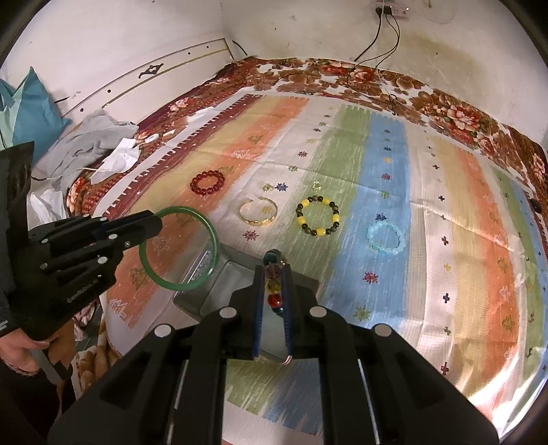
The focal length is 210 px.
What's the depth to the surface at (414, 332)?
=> I'd say 0.198 meters.
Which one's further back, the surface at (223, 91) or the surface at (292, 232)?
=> That's the surface at (223, 91).
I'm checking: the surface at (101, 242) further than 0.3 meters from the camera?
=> No
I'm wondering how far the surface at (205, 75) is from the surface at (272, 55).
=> It comes to 0.422 meters.
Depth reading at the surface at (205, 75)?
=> It's about 0.925 meters away.
